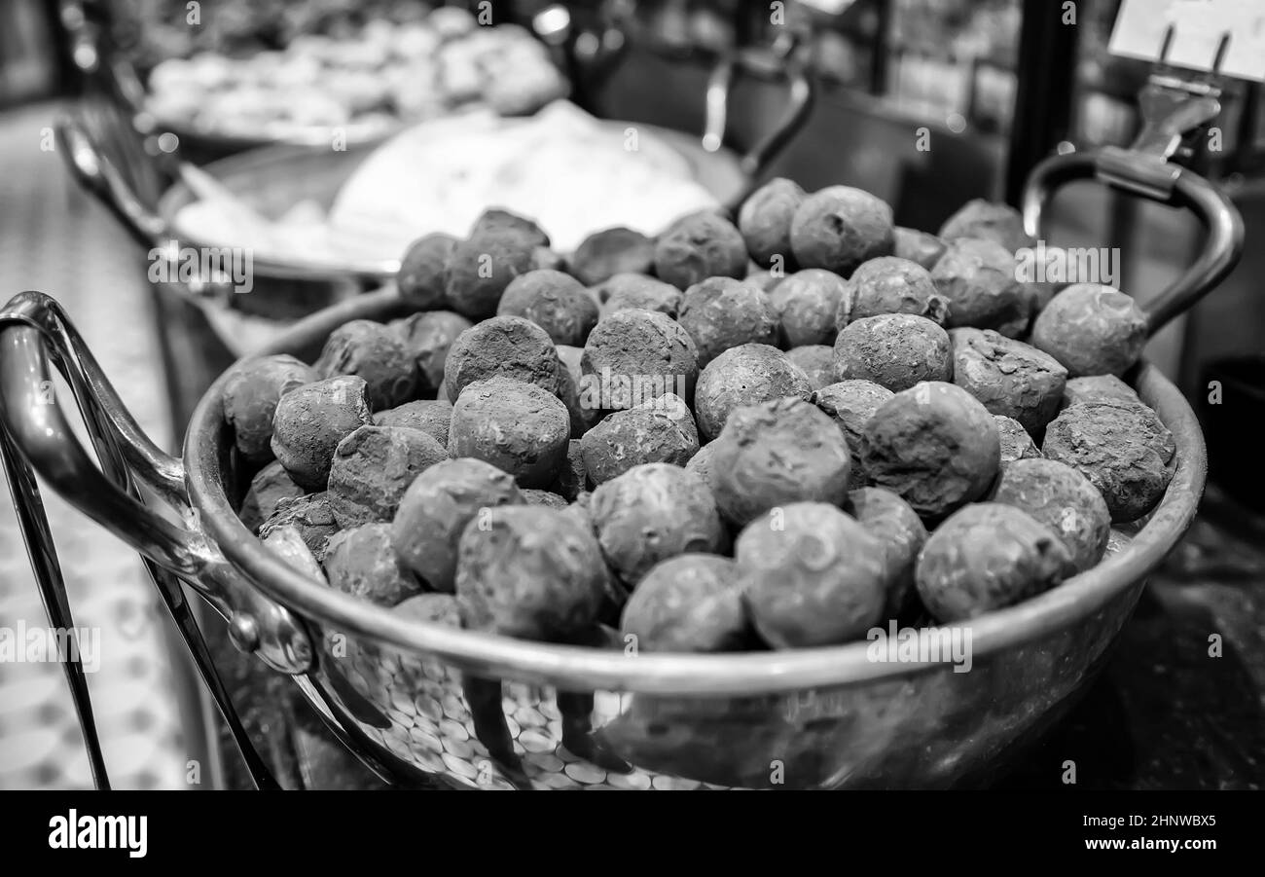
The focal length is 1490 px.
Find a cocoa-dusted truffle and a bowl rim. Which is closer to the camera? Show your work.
Cocoa-dusted truffle: at (988, 561), depth ≈ 34.0 cm
Bowl rim: at (677, 670), depth ≈ 30.8 cm
Depths: 30.8 < 34.0
Answer: bowl rim
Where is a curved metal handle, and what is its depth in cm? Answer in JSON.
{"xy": [1159, 191], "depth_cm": 47.0}
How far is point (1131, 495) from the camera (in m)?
0.391
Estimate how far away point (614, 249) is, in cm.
48.6
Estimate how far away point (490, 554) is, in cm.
34.4
